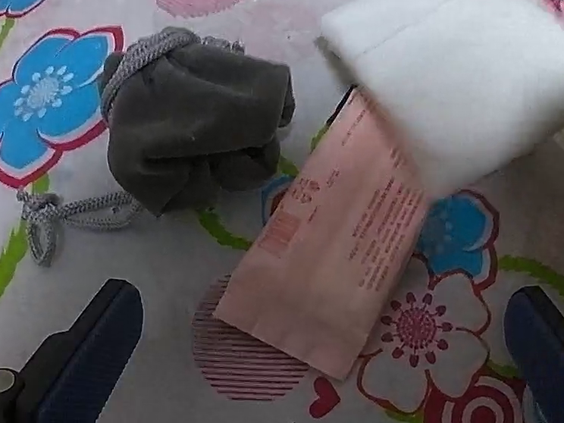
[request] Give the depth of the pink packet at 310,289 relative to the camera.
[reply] 11.7 centimeters
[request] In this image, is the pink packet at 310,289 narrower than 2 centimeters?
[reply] no
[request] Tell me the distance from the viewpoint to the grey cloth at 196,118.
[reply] 12.2 centimeters
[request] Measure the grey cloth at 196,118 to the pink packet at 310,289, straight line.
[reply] 5.4 centimeters
